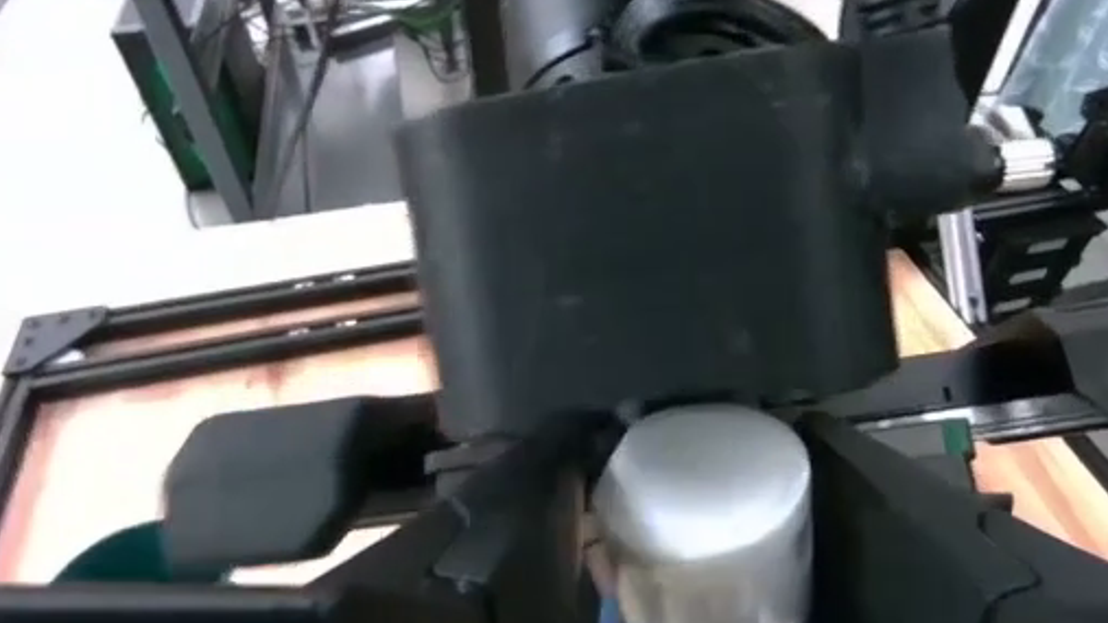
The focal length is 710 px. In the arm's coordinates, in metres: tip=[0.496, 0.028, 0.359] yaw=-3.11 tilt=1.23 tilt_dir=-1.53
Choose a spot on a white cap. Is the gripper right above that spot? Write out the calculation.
White cap: pixel (704, 530)
Spot straight below the gripper: (697, 457)
Gap right in the image ≈ -0.002 m
Gap up in the image ≈ -0.025 m
Image right, in the arm's axes = (cos(yaw), sin(yaw)) = (cos(-3.11), sin(-3.11)) = (-1.000, -0.032)
Image up, in the arm's axes = (-sin(yaw), cos(yaw)) = (0.032, -1.000)
Move = gap right · image right + gap up · image up = -0.002 · (-1.000, -0.032) + (-0.025) · (0.032, -1.000) = (0.001, 0.025) m
Goal = tip + move = (0.496, 0.028) + (0.001, 0.025) = (0.497, 0.053) m
Length of the move = √(0.001² + 0.025²) = 0.025 m
Lined up (within 0.02 m)? 0.025 ≥ 0.02, so no
